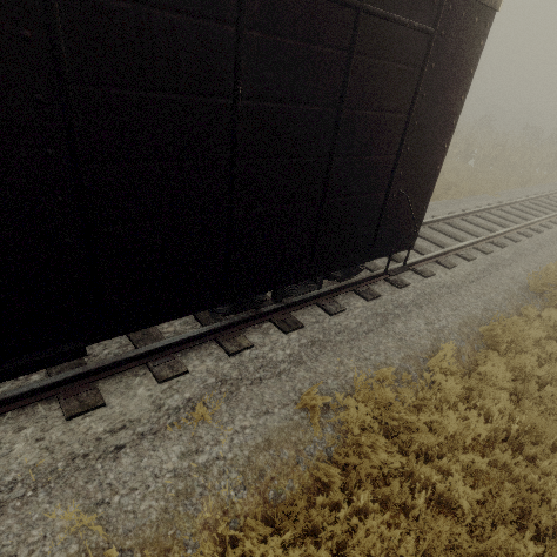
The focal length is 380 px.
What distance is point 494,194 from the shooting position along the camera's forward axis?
55.8ft

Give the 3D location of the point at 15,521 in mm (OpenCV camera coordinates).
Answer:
(-2374, 2212, 3429)

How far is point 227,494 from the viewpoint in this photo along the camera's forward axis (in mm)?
3867

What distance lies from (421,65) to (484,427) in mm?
4782

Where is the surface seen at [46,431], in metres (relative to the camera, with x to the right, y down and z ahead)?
(-2.46, 1.65, 4.08)

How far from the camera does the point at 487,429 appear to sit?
191 inches

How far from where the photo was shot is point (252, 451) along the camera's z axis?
14.1ft

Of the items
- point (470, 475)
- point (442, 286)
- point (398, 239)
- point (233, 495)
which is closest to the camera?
point (233, 495)

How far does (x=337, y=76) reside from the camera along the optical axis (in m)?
4.02

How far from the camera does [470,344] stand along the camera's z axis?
22.8ft

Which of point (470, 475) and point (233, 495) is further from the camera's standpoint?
point (470, 475)

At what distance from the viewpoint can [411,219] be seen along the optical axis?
6314 mm

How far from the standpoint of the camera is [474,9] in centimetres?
484

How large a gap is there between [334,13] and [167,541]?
17.1 feet

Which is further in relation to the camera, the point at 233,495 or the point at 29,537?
the point at 233,495

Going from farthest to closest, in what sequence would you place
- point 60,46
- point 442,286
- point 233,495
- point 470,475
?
1. point 442,286
2. point 470,475
3. point 233,495
4. point 60,46

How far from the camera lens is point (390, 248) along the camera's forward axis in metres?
6.33

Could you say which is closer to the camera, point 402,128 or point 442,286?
point 402,128

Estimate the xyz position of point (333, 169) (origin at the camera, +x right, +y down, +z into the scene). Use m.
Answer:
(0.67, -1.29, 4.60)

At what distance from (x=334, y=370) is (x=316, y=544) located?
2322 mm

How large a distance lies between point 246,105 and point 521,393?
248 inches

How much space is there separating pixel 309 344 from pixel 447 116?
13.1ft
